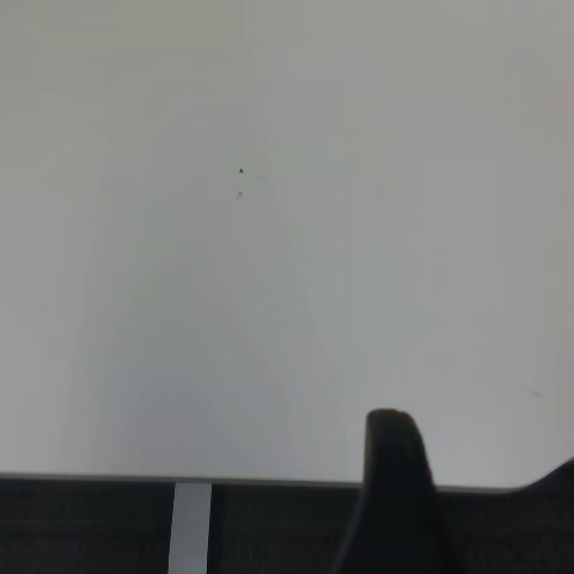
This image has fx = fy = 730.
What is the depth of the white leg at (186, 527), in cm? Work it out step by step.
True size ≈ 6.2 cm
Edge pixels: (172, 527), (209, 529)
Apparent size = sqrt((209 - 172)^2 + (529 - 527)^2) = 37 px
Distance = focal length * true size / apparent size = 730 * 6.2 / 37 = 122.3 cm
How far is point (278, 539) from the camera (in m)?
1.233
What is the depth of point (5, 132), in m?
0.571
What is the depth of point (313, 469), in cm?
45.1
